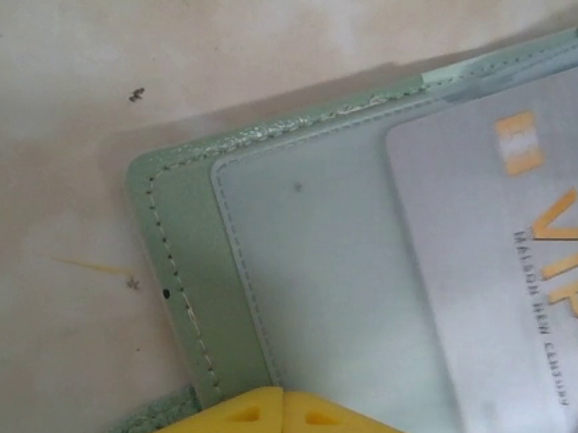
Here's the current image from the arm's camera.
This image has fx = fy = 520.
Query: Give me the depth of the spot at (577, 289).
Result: 10.8cm
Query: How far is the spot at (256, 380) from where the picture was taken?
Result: 9.1cm
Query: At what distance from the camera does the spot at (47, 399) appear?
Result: 8.4cm
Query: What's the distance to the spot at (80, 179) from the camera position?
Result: 8.5cm
